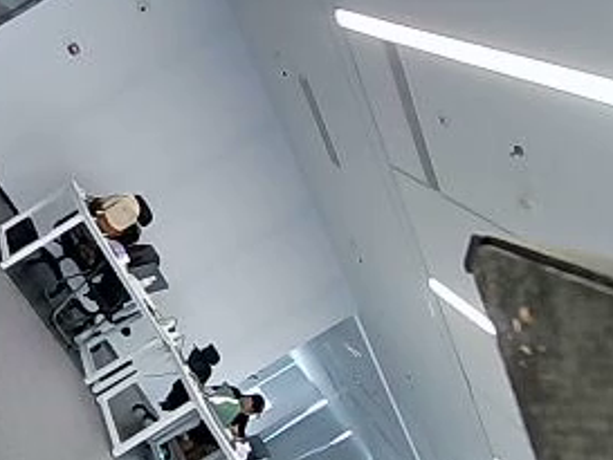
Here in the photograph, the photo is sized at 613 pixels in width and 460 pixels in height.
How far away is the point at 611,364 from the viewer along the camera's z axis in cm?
7.7

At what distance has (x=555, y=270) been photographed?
8.5 cm

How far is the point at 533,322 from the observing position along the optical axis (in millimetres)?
90

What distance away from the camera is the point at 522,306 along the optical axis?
0.301 feet
